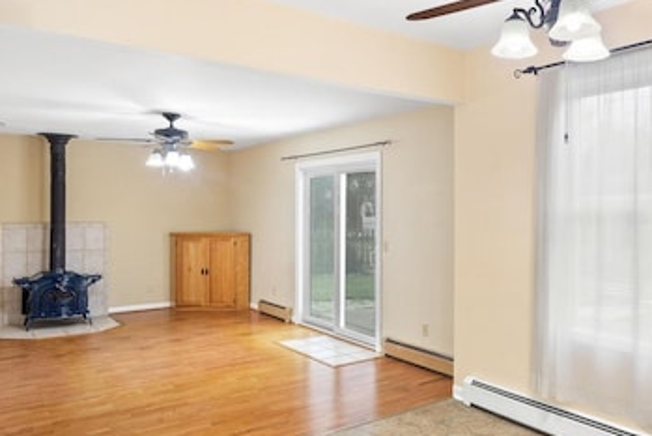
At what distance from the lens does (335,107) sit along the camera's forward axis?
5.20 metres

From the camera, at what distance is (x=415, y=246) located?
5.35 metres

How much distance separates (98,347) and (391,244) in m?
3.31

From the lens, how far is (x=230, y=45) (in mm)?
3175

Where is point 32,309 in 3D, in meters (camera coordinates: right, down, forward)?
(-3.40, 1.09, 7.45)

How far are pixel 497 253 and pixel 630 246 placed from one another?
1.08 m

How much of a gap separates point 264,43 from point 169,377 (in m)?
3.18

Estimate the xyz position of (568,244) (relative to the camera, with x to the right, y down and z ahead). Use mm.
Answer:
(1472, 158, 3171)

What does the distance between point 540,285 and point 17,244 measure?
693cm

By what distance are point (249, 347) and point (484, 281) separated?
3108 mm

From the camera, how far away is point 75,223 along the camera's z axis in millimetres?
8270

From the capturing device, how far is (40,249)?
8086 mm

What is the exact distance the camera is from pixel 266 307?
8065mm

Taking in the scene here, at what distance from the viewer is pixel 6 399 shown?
190 inches

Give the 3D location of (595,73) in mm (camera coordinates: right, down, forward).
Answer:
(1560, -839, 3001)

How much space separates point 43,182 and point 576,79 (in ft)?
23.3

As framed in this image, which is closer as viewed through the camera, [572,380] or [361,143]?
[572,380]

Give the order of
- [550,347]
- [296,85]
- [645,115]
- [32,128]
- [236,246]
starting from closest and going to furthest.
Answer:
1. [645,115]
2. [550,347]
3. [296,85]
4. [32,128]
5. [236,246]

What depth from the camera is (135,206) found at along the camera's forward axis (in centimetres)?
865

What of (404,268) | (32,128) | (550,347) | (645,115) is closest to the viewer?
(645,115)

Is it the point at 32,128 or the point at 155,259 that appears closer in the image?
the point at 32,128

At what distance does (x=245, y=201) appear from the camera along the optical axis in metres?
8.78
